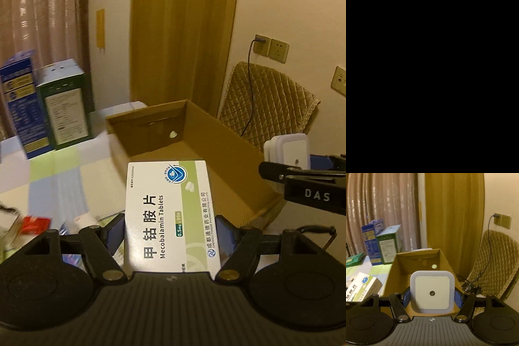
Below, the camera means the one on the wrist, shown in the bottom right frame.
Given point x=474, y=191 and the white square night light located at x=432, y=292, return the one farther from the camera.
point x=474, y=191
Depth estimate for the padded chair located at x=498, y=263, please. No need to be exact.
58 centimetres
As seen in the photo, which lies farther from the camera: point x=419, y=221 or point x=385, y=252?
point x=419, y=221
